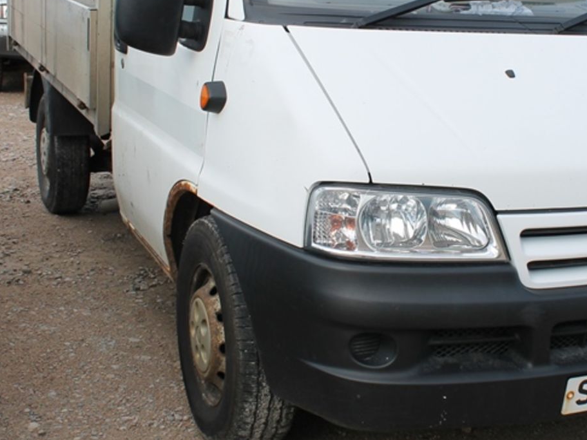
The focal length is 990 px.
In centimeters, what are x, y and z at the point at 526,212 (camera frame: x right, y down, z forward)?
(64, -2, 269)

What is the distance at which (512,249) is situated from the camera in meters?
2.68

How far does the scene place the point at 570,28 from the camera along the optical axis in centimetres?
319

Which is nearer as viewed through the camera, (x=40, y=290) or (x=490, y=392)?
(x=490, y=392)

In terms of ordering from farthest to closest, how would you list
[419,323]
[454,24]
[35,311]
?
[35,311], [454,24], [419,323]

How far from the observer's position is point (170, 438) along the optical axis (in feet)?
11.9

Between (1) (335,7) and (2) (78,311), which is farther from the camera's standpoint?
(2) (78,311)

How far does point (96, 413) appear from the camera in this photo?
385cm

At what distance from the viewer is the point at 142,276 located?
533cm

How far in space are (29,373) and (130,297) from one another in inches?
35.8

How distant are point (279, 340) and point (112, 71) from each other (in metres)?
2.31

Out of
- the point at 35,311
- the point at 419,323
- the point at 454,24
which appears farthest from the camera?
the point at 35,311

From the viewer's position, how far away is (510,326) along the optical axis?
2.72 meters

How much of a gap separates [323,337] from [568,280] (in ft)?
2.28

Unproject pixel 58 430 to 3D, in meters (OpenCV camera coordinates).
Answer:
(-0.83, 0.75, 3.73)

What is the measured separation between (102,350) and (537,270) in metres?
2.29

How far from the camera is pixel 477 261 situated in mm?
2672

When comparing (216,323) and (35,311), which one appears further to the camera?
(35,311)

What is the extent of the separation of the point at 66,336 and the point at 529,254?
2.52m

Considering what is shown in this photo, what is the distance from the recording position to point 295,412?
3.30 metres

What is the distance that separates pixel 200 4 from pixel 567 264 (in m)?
1.52

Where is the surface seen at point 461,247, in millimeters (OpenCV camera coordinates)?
(457, 76, 2680)

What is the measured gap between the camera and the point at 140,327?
4.64m
